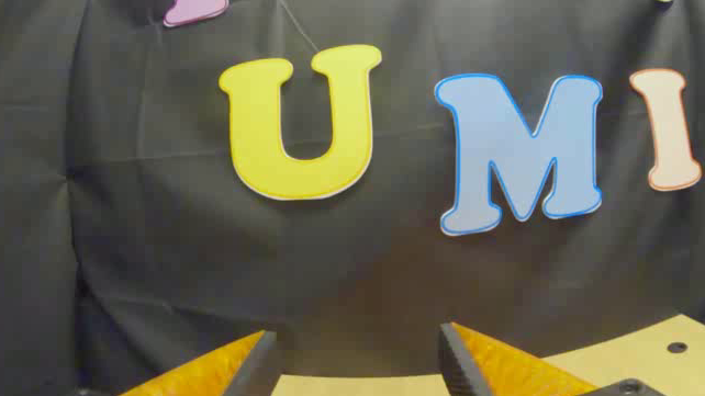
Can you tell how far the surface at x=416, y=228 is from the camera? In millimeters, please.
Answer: ~660 mm
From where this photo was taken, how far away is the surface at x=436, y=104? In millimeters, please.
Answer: ~669 mm
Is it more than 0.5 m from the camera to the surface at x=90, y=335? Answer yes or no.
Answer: yes
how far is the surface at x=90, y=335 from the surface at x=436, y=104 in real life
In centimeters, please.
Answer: ~113.3 cm
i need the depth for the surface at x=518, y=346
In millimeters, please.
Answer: ~647 mm
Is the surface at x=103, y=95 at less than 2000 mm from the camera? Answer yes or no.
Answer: yes
